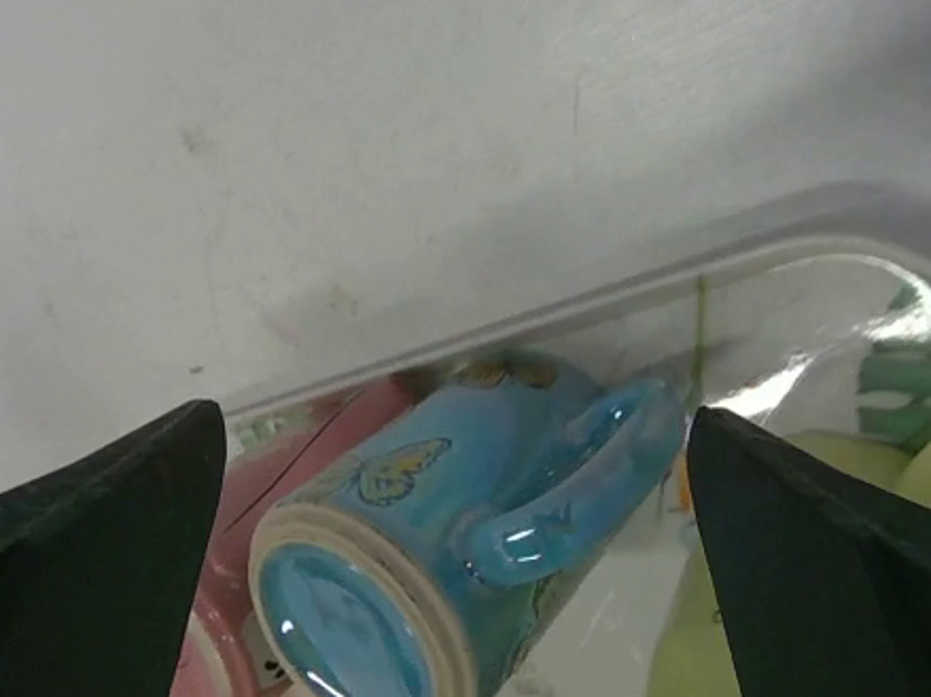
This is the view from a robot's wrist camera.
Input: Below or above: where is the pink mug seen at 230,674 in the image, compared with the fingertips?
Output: below
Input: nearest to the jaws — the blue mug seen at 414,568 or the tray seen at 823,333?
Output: the blue mug
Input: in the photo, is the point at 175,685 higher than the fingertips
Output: no
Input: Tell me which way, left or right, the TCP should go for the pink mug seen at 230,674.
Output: left
